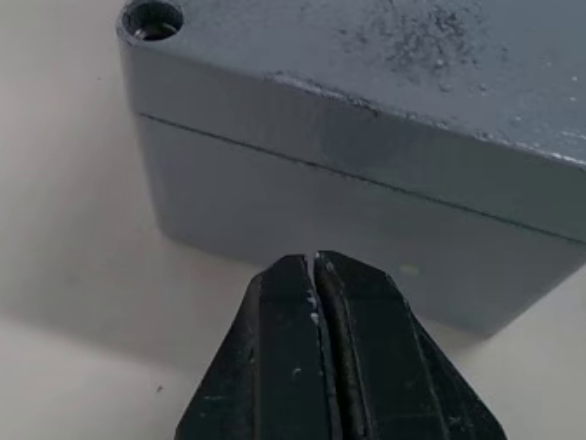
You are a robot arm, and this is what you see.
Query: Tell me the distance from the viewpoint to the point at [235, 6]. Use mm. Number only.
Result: 91
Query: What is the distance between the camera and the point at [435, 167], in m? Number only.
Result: 0.093
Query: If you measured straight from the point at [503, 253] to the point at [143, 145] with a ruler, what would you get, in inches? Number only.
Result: 2.3
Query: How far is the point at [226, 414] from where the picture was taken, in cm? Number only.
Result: 6.5
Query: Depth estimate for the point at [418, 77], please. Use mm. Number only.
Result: 88
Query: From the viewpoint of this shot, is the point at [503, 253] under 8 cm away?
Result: no
